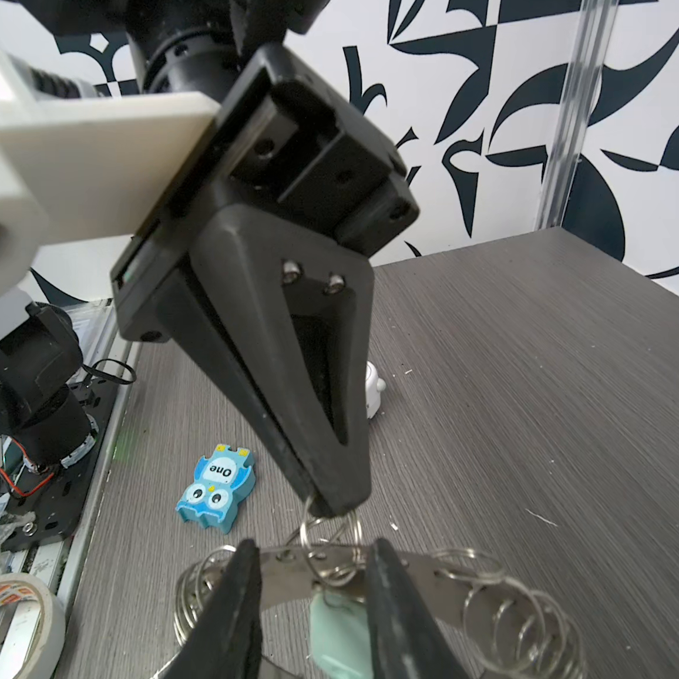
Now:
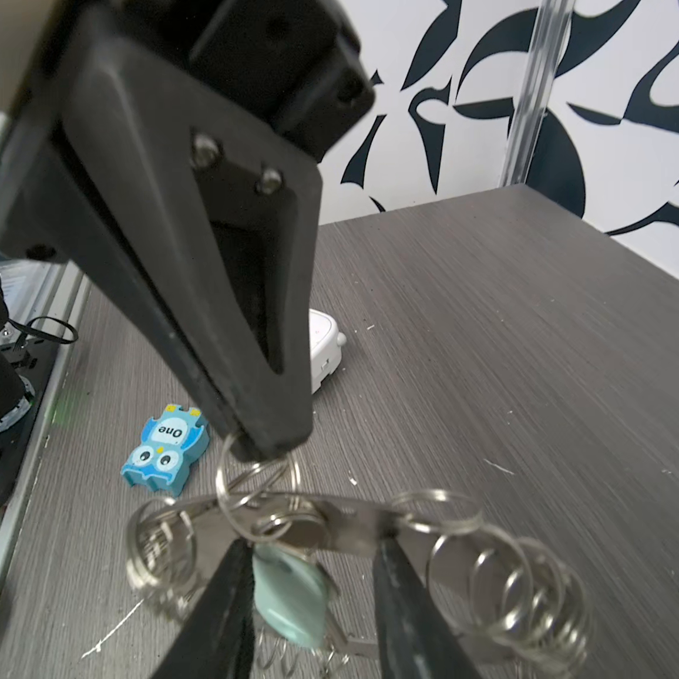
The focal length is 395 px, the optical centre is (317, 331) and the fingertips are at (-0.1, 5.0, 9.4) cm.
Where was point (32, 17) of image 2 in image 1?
[163, 171]
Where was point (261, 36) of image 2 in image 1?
[332, 181]
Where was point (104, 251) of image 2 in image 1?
[213, 348]
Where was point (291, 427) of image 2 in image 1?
[356, 490]
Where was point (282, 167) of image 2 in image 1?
[344, 271]
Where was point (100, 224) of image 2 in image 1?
[213, 330]
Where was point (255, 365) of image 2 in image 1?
[328, 439]
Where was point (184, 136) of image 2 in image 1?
[277, 265]
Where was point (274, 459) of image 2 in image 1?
[339, 515]
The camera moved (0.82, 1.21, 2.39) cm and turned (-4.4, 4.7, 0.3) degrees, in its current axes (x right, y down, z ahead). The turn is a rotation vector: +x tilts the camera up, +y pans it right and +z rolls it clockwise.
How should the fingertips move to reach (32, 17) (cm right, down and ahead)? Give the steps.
Same point in image 1: (163, 171)
Lens distortion: small
Without the rotation = (163, 171) rotated by (4.4, -4.7, -0.3) degrees = (117, 129)
Disparity in y = 129 − 17 = 112 px
Pixels from centre = 129 − 331 = -202 px
Depth = (focal length × move down − pixels from centre × move ahead) ÷ disparity = (395 × 1.21 − (-202) × 2.39) ÷ 112 = (477.95 − (-482.78)) ÷ 112 = 960.73 ÷ 112 = 8.6 cm
Right of the camera ≈ -6.2 cm
Down from the camera ≈ -6.4 cm
Offset = (right, down, depth) − fingertips = (-6.2, -6.4, 8.6) − (-0.1, 5.0, 9.4) = (-6.1, -11.4, -0.8) cm
Between the fingers? no
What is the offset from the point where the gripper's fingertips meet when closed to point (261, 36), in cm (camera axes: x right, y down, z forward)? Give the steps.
Same point in image 1: (332, 181)
Lens distortion: small
Without the rotation = (332, 181) rotated by (4.4, -4.7, -0.3) degrees = (299, 145)
Disparity in y = 145 − 36 = 109 px
Pixels from centre = 145 − 331 = -186 px
Depth = (focal length × move down − pixels from centre × move ahead) ÷ disparity = (395 × 1.21 − (-186) × 2.39) ÷ 109 = (477.95 − (-444.54)) ÷ 109 = 922.49 ÷ 109 = 8.5 cm
Right of the camera ≈ -1.2 cm
Down from the camera ≈ -5.9 cm
Offset = (right, down, depth) − fingertips = (-1.2, -5.9, 8.5) − (-0.1, 5.0, 9.4) = (-1.1, -10.9, -0.9) cm
Between the fingers? no
